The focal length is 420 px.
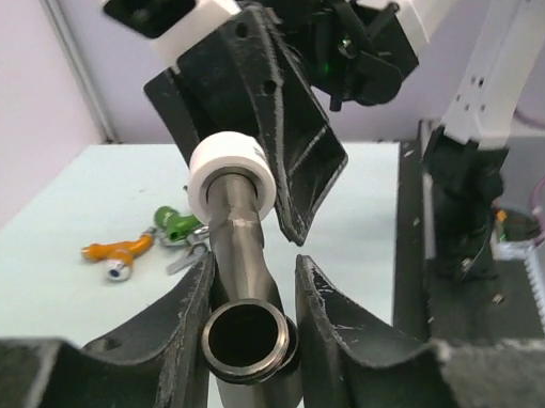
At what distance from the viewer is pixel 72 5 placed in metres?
0.84

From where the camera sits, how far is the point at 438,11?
34.5 centimetres

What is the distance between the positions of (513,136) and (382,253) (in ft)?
1.24

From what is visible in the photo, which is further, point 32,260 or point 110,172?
point 110,172

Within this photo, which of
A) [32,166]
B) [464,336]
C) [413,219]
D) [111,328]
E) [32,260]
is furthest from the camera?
[32,166]

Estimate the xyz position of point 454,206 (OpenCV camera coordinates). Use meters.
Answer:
(0.232, 0.004, 0.535)

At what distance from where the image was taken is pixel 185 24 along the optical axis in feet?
0.80

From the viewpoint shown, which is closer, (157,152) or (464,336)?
(464,336)

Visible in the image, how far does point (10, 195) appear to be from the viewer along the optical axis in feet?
2.51

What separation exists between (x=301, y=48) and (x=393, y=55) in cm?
7.6

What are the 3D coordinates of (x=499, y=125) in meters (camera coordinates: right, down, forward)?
(0.248, -0.086, 0.460)

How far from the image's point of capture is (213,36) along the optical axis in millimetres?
237

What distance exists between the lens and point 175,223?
63.1cm

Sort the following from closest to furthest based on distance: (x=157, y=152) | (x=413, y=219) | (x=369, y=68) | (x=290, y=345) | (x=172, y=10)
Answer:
1. (x=290, y=345)
2. (x=172, y=10)
3. (x=369, y=68)
4. (x=413, y=219)
5. (x=157, y=152)

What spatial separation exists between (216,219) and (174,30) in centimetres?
14.5

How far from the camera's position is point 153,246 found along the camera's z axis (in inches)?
25.71

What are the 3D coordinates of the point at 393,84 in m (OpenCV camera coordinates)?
(0.095, -0.093, 0.331)

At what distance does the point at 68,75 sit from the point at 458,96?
2.616 ft

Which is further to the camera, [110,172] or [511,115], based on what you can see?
[110,172]

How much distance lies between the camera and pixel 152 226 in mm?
694

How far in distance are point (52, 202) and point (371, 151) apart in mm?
619

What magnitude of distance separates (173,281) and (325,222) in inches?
9.53

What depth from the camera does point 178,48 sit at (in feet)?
0.81
